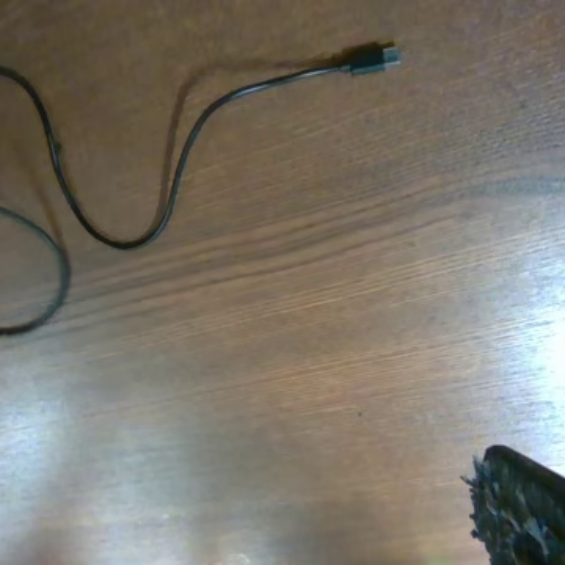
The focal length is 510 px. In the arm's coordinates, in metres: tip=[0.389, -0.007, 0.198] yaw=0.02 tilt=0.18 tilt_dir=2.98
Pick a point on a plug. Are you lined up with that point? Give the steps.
Plug: at (372, 57)
Where the gripper would land: (305, 203)
Error right in the image ~ 0.028 m
Error up in the image ~ 0.073 m
Image right, in the arm's axes = (cos(yaw), sin(yaw)) = (cos(0.02), sin(0.02)) = (1.000, 0.020)
Image up, in the arm's axes = (-sin(yaw), cos(yaw)) = (-0.020, 1.000)
Move = error right * image right + error up * image up = 0.028 * (1.000, 0.020) + 0.073 * (-0.020, 1.000) = (0.027, 0.074) m
Goal = tip + move = (0.389, -0.007) + (0.027, 0.074) = (0.416, 0.067) m
Distance to move = sqrt(0.027**2 + 0.074**2) = 0.079 m
Lined up (within 0.02 m)? 0.079 >= 0.02, so no
